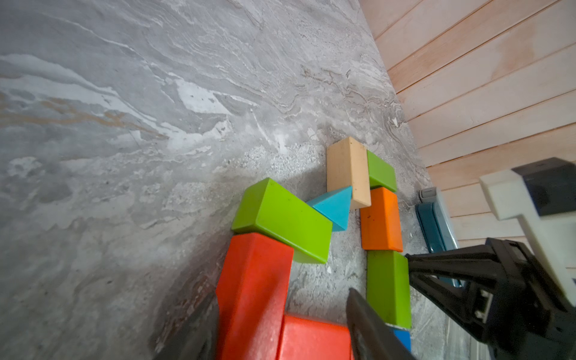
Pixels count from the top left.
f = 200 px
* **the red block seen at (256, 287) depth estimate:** 96 mm
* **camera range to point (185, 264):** 106 mm
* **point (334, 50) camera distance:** 269 mm
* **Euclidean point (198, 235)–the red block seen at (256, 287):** 43 mm
